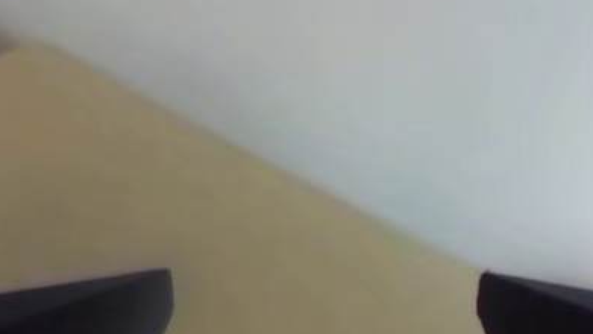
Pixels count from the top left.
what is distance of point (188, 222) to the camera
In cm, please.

39.3 centimeters.

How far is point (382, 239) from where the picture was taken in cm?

56.2 centimeters.

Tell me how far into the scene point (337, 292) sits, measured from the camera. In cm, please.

41.6 centimeters.

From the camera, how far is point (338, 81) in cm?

66.0 centimeters.

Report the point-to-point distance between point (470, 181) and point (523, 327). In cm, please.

65.3 centimeters.

